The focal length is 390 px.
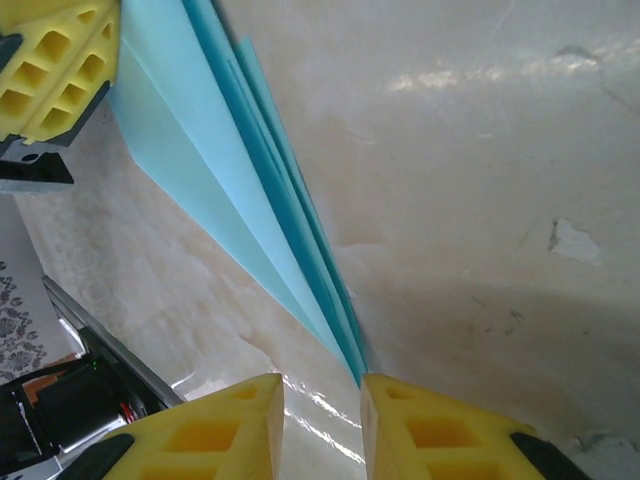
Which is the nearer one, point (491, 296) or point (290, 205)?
point (491, 296)

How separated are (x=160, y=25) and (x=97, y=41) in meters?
0.03

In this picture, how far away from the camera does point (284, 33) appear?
8.9 centimetres

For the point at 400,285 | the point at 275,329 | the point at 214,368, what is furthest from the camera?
the point at 214,368

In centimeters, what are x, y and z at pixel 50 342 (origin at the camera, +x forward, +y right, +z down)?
(62.1, -43.0, 15.7)

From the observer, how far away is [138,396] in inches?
12.93

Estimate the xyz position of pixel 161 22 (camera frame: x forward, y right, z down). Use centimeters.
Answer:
(11.7, -4.8, -6.7)

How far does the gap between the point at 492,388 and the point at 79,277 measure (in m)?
0.40

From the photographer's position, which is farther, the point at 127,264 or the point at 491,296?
the point at 127,264

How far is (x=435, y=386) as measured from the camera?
0.09 m

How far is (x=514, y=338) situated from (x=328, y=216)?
0.05 m

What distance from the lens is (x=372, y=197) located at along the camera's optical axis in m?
0.09

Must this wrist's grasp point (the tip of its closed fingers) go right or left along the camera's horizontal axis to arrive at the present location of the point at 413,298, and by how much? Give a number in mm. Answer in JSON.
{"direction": "right", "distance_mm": 20}

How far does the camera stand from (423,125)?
0.07m

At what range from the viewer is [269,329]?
141 mm

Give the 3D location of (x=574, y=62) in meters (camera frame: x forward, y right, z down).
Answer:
(0.054, 0.035, -0.025)

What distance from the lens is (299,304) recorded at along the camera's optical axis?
12.0 centimetres

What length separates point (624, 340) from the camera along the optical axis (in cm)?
6.1

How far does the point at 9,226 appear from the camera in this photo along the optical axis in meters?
0.56

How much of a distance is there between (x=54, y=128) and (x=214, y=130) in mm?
76

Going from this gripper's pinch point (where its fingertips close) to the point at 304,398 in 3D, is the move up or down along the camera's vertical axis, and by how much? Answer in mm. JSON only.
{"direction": "down", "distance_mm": 20}

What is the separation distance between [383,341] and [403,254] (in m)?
0.03

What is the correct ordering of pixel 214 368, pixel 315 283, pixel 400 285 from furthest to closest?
pixel 214 368
pixel 315 283
pixel 400 285

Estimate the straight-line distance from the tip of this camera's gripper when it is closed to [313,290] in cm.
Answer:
2.9

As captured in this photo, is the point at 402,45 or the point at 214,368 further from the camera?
the point at 214,368

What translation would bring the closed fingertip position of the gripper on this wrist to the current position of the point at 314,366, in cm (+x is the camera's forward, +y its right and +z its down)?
(3.5, -0.2, 0.5)

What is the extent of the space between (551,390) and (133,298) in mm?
252
